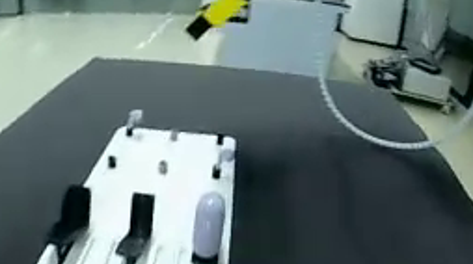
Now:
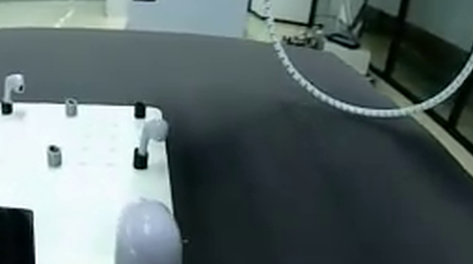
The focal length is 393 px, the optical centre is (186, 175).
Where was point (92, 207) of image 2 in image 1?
[185, 198]
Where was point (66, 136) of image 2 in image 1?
[171, 154]
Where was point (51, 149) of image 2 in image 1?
[161, 162]
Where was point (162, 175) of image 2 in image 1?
[229, 183]
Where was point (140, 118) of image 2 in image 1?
[219, 144]
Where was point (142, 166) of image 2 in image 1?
[217, 176]
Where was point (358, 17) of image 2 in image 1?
[441, 42]
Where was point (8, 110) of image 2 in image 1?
[130, 133]
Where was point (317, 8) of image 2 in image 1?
[405, 30]
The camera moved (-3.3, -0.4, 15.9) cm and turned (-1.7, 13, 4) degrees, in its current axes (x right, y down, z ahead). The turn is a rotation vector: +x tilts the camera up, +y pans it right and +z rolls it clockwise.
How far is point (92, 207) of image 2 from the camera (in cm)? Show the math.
Match in image 1: (185, 198)
Lens distortion: small
With the camera's turn undone = (185, 198) rotated by (1.7, -13, -4) degrees = (96, 190)
Parallax in y = 190 - 207 = -17 px
Pixels from centre = 190 - 175 = 15 px
Depth = (focal length × move down - pixels from centre × move ahead) / parallax = (393 × (-0.4) - 15 × 15.9) / (-17) = (-157.2 - 238.5) / (-17) = -395.7 / (-17) = 23.3 cm
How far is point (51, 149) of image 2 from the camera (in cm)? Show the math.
Match in image 1: (161, 162)
Lens distortion: too large to triangulate
Depth by eye ≈ 25.8 cm
